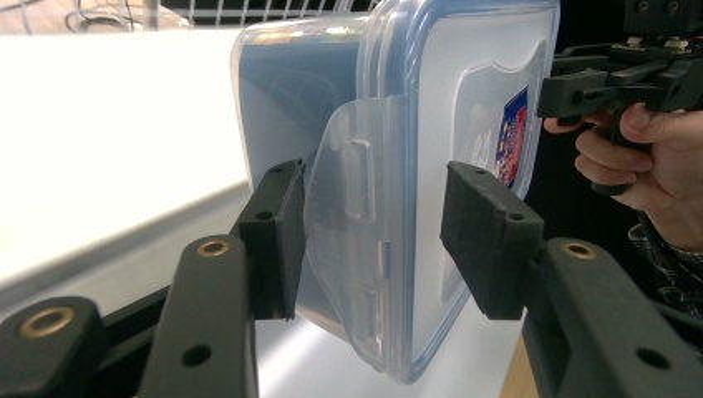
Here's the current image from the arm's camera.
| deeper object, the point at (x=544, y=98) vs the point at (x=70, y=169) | point at (x=70, y=169) |
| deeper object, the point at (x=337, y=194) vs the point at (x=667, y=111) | point at (x=667, y=111) |
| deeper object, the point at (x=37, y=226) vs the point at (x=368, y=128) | point at (x=37, y=226) |
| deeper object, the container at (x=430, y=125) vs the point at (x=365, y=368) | point at (x=365, y=368) |
